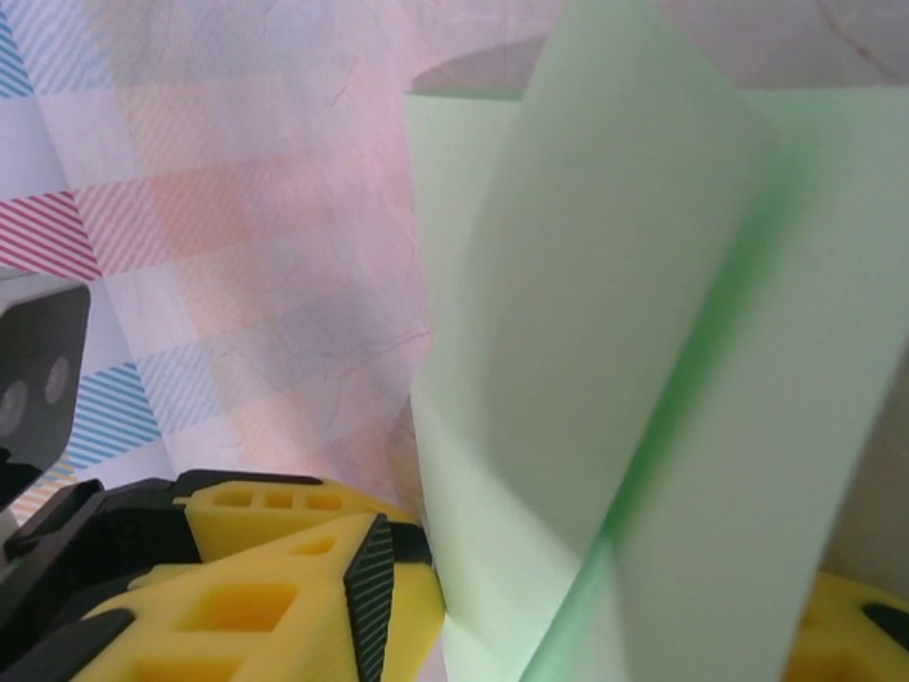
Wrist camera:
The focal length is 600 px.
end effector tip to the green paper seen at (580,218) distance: 0.051 metres.
